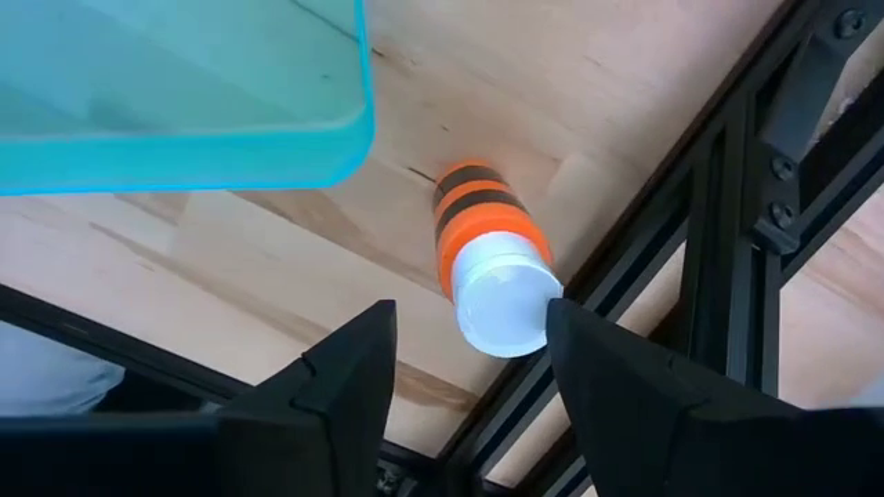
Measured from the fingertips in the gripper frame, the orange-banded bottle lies 0.4 cm to the right, 1.0 cm up and 0.2 cm forward.
